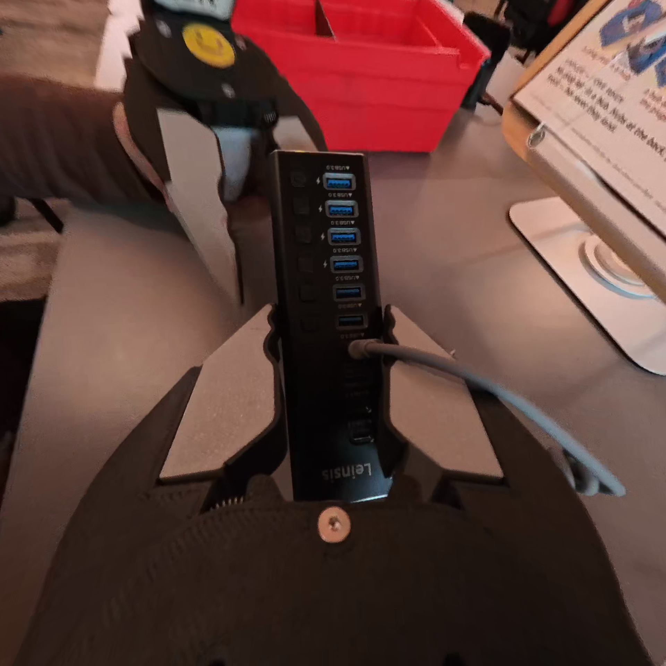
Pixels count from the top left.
Q: Give the 3D distance separating the spot at (x=408, y=90) and the red bin at (x=378, y=79). Roughly is fine. Reply in plain English.
A: A straight line from the spot at (x=408, y=90) to the red bin at (x=378, y=79) would be 37 mm long.
Q: Give the 3D distance separating the spot at (x=18, y=214) and the spot at (x=238, y=509). Roughly is fine. Reply in plain English.
A: A straight line from the spot at (x=18, y=214) to the spot at (x=238, y=509) would be 1789 mm long.
Q: Give the 3D distance separating the spot at (x=400, y=276) and the spot at (x=568, y=156). Roughly is fine. Reply in plain English.
A: A straight line from the spot at (x=400, y=276) to the spot at (x=568, y=156) would be 153 mm long.
